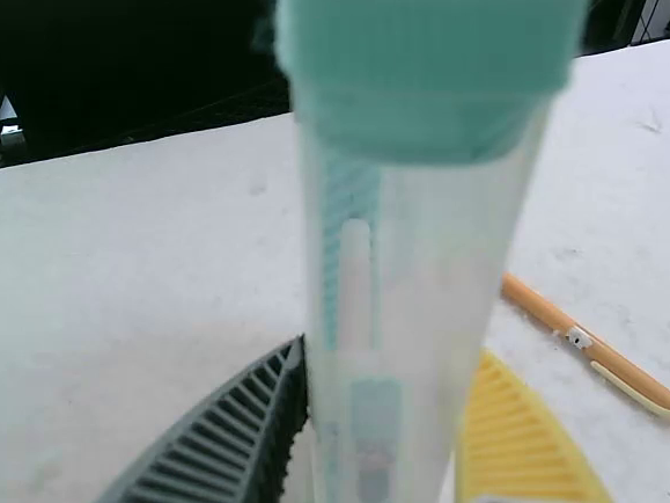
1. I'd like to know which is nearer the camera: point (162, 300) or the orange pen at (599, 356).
orange pen at (599, 356)
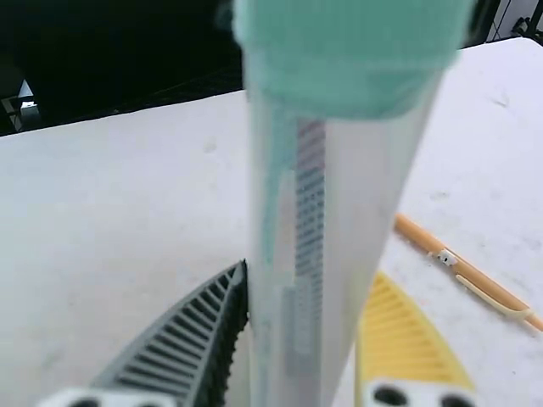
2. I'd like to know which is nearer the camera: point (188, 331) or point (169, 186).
point (188, 331)
